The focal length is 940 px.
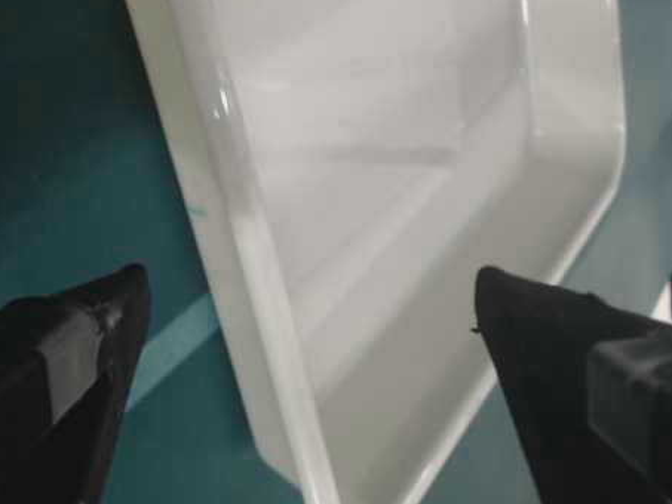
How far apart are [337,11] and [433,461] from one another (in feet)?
0.466

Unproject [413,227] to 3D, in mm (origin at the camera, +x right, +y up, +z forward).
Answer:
(28, 9, 346)

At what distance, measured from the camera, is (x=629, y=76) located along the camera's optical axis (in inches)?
21.97

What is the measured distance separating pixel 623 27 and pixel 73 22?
1.347 ft

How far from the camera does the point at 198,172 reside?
227 millimetres

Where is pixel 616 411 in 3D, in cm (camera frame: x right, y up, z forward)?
(3.1, -1.8, 10.5)

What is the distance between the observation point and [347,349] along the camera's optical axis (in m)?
0.315

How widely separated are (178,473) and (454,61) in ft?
0.632

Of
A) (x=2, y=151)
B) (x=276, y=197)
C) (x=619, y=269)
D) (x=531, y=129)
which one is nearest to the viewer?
(x=2, y=151)

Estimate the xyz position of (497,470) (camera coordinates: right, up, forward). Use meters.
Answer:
(0.075, -0.102, 0.441)

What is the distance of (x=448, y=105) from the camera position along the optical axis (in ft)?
1.183

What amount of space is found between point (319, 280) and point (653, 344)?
7.48 inches

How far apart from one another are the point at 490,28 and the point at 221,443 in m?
0.211

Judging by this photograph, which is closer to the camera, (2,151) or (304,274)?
(2,151)

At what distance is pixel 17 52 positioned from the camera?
190mm

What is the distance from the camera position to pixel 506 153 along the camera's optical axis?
1.360 feet

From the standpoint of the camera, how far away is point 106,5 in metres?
0.211

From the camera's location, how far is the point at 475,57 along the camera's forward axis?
1.240 ft

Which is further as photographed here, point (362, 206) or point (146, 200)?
point (362, 206)

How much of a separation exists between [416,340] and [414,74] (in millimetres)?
94

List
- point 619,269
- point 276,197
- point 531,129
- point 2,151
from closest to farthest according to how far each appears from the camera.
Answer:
1. point 2,151
2. point 276,197
3. point 531,129
4. point 619,269

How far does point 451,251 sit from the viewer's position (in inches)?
14.67
